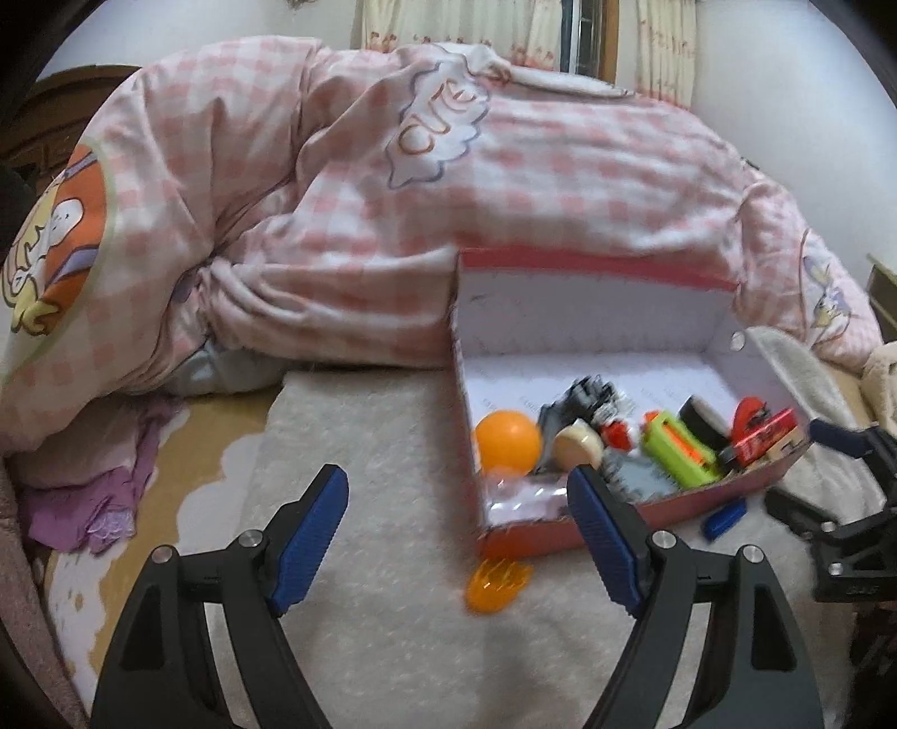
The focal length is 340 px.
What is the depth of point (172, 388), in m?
0.23
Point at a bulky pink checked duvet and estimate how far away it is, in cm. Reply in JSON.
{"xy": [393, 225], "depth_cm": 21.7}
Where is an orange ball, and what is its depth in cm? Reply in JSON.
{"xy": [508, 440], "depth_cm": 17.6}
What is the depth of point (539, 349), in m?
0.28
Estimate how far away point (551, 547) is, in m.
0.15
